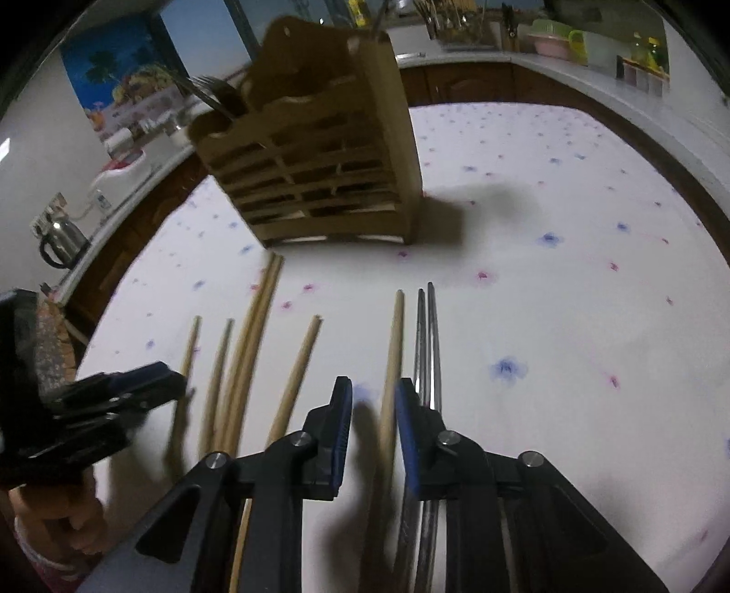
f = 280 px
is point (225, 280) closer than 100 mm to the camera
no
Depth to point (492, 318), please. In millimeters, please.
140
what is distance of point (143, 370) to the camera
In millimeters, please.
169
